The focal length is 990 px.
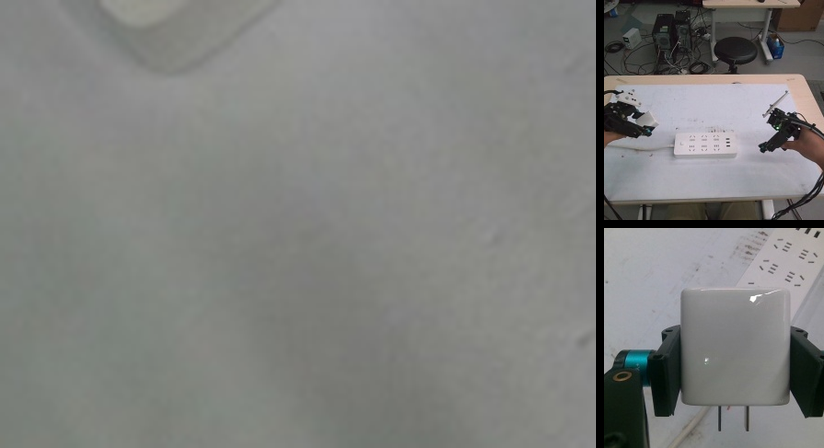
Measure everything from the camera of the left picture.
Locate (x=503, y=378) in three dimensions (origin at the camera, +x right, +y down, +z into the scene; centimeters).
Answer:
(4.4, 3.3, 20.7)

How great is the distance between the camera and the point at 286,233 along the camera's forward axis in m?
0.215

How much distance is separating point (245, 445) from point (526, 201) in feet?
0.263

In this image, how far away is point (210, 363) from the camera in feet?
0.696

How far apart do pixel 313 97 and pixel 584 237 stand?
0.217 feet

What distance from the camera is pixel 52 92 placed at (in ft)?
0.734

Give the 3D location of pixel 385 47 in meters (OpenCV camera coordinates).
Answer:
(0.020, -0.038, 0.220)

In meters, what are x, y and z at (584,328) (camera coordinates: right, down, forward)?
(0.062, 0.022, 0.208)

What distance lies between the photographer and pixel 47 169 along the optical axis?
0.221 metres

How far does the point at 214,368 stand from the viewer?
0.695 feet

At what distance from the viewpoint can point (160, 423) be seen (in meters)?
0.211

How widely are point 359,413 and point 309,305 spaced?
2.6 centimetres

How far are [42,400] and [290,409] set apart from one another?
54 mm

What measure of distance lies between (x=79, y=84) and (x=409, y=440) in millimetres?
107

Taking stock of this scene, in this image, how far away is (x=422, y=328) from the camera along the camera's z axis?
210 millimetres

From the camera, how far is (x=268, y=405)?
0.688ft

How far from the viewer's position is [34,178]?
22.1 centimetres

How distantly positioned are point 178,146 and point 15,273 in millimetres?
45
